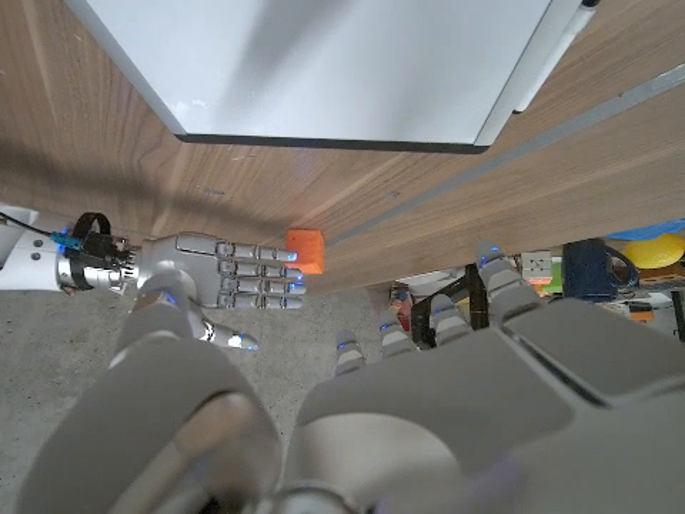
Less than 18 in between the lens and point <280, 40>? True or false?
True

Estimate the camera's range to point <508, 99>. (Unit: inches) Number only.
8.8

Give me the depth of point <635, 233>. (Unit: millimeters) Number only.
511

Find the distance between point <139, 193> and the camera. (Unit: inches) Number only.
16.9

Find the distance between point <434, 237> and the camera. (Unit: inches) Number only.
20.0

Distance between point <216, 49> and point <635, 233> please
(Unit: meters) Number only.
0.625

